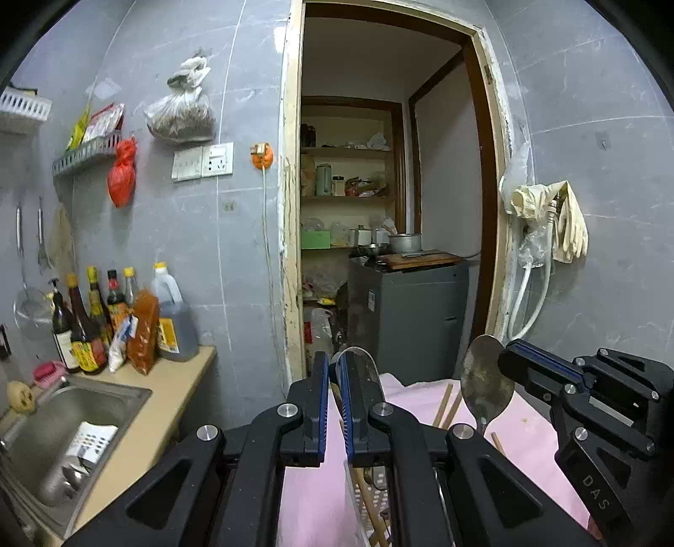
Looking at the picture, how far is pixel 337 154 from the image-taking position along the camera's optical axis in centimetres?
179.5

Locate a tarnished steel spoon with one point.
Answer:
[485,385]

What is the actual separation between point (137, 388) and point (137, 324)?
15.9 centimetres

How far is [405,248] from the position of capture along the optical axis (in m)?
1.347

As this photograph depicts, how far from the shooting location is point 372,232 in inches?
74.73

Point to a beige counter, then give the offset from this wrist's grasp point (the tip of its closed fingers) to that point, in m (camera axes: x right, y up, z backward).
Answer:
[169,404], offset (-0.329, -0.190, -0.280)

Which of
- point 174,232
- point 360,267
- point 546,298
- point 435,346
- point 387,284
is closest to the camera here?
point 174,232

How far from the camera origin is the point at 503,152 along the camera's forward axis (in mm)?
650

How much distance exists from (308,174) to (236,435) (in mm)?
1942

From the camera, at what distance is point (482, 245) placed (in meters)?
0.841

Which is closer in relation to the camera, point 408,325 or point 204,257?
point 204,257

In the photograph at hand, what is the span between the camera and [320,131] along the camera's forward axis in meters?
1.744

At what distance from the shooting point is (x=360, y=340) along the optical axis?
54.68 inches

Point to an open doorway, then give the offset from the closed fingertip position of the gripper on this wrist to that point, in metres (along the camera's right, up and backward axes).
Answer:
[392, 211], offset (0.465, 0.674, -1.785)

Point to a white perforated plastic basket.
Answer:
(367, 501)

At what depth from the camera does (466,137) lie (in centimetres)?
101.8

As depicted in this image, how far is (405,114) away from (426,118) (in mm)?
320

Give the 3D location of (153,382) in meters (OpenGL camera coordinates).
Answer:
(-0.413, -0.207, -0.467)

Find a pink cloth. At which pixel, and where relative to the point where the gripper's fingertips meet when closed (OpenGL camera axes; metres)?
(522, 442), offset (0.330, -0.225, -0.170)

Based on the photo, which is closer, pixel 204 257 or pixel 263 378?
pixel 204 257

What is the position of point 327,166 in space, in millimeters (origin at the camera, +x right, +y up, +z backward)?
(-43, 951, -1793)

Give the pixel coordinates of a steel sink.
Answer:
[72,425]

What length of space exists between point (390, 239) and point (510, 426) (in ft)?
3.915
